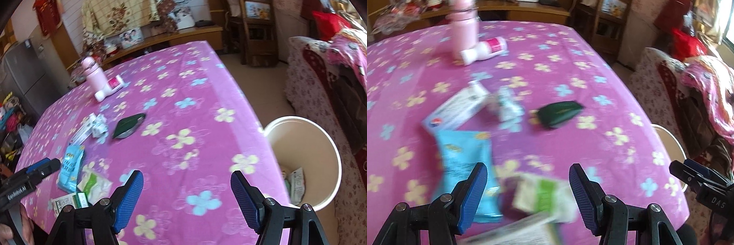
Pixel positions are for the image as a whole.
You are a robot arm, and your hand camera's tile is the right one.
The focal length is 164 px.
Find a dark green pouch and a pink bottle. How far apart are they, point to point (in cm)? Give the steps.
Dark green pouch: at (560, 113), depth: about 26.4 cm
Pink bottle: at (464, 25), depth: about 30.8 cm
Difference in the image plane: about 29.6 cm
Depth difference = 30.8 - 26.4 = 4.4 cm
Distance = sqrt(difference in the image plane^2 + depth difference^2) = sqrt(29.6^2 + 4.4^2) = 29.9 cm
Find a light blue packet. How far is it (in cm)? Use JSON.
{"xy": [465, 164], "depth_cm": 19.7}
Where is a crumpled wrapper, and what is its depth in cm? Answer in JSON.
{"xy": [507, 108], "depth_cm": 25.0}
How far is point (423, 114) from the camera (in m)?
0.258
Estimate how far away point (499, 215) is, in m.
0.174
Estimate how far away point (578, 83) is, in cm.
37.2
